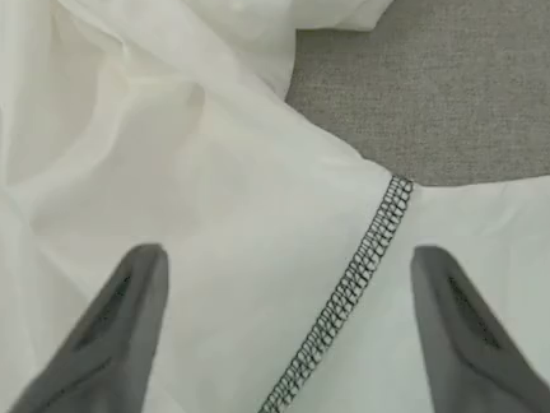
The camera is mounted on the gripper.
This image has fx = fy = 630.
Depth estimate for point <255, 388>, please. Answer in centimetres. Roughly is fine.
Roughly 17 cm from the viewpoint.
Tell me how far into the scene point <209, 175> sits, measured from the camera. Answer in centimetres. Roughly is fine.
20 cm.
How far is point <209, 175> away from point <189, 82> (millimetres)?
They're about 31 mm apart.
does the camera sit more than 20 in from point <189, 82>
Nope
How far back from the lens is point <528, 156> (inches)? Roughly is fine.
I'd estimate 8 in.
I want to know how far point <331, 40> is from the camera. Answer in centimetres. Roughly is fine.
Around 26 cm.
